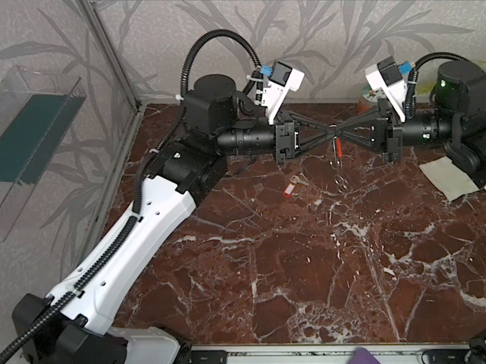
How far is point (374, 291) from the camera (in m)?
0.86
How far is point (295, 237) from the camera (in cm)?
93.9
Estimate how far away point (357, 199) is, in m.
1.01
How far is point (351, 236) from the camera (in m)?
0.95
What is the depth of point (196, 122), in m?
0.51
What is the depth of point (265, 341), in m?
0.79
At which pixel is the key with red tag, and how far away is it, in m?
(294, 180), 1.050 m
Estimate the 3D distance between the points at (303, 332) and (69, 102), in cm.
66.8
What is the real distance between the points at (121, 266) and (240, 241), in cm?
52.1
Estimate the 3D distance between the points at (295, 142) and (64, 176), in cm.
67.5
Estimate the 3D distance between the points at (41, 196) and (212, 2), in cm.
62.8
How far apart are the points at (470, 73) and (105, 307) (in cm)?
53.5
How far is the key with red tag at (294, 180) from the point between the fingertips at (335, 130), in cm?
46.2
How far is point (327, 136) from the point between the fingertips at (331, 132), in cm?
1.3
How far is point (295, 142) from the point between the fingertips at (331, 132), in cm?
6.4
